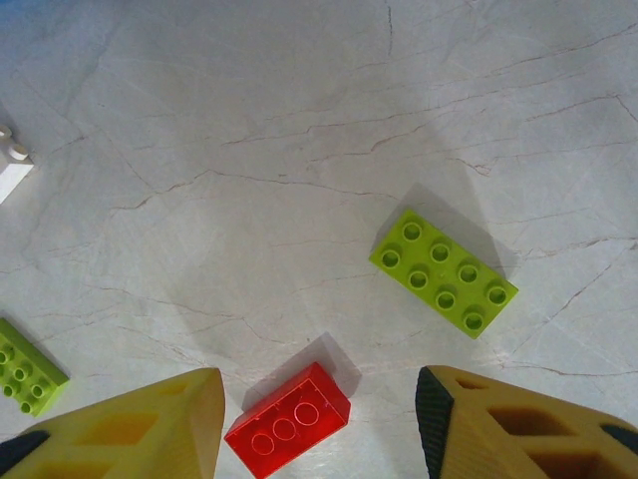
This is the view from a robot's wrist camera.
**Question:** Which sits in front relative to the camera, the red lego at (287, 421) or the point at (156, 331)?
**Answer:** the red lego at (287, 421)

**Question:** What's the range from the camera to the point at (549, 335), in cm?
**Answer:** 19.7 centimetres

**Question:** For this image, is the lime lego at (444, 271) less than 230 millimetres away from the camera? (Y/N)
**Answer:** Y

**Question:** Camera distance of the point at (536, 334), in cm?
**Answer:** 19.9 centimetres

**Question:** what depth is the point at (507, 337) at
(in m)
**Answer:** 0.201 metres

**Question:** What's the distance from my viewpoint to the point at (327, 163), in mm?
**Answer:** 206 millimetres

